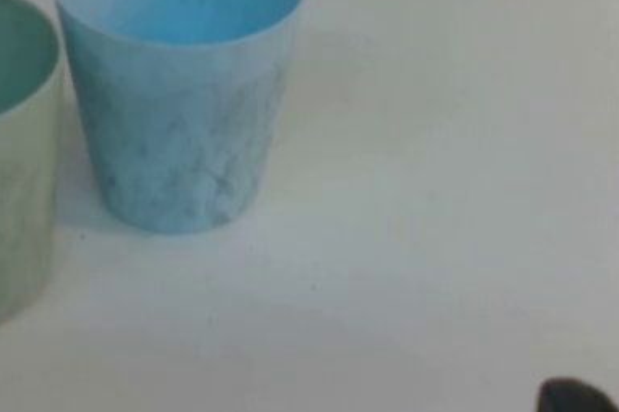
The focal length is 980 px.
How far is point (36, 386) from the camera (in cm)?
29.7
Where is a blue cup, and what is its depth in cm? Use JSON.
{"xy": [175, 8], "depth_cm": 34.9}
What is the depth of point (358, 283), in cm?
34.1
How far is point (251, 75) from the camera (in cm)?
30.1
